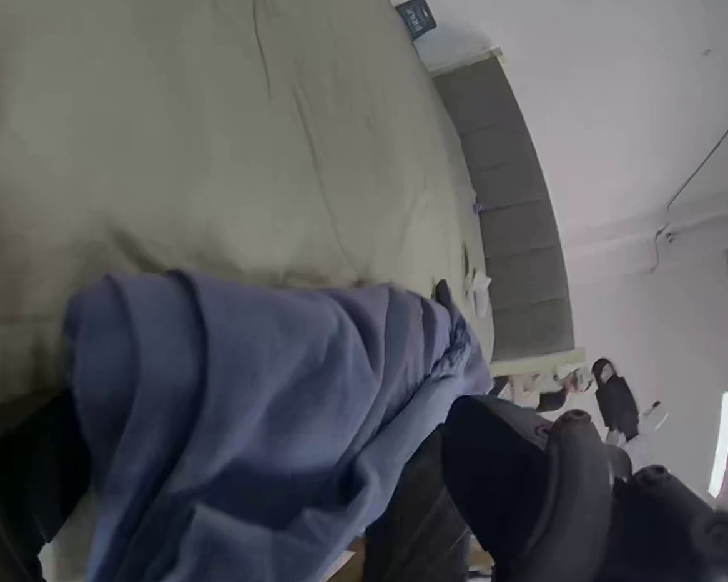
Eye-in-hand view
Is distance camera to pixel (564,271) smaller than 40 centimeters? no
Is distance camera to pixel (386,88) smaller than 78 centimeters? yes
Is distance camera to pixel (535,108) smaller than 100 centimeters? no
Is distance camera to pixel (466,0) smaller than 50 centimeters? no
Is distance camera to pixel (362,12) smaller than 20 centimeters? no
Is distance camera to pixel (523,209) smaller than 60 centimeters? no
